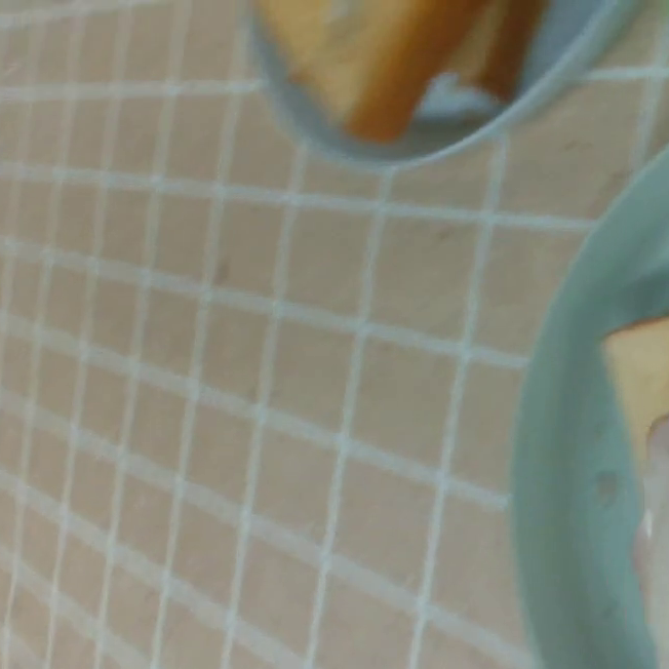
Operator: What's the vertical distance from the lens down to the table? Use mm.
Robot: The lens's height over the table is 217 mm.
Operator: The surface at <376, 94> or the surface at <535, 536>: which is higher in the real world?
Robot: The one that's higher is the surface at <376, 94>.
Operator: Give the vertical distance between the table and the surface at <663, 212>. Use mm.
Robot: Relative to the table, the height of the surface at <663, 212> is 16 mm.
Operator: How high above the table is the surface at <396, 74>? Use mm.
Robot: Measured up from the table, the surface at <396, 74> is at 56 mm.
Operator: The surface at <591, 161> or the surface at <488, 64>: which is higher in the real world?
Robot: Of the surface at <591, 161> and the surface at <488, 64>, the surface at <488, 64> is higher.
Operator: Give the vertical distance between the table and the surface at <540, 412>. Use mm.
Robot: Relative to the table, the height of the surface at <540, 412> is 22 mm.
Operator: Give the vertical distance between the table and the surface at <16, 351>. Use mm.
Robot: The surface at <16, 351> is 0 mm above the table.
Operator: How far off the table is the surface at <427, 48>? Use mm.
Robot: The surface at <427, 48> is 51 mm above the table.
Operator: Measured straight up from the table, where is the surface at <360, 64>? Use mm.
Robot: Measured up from the table, the surface at <360, 64> is at 57 mm.
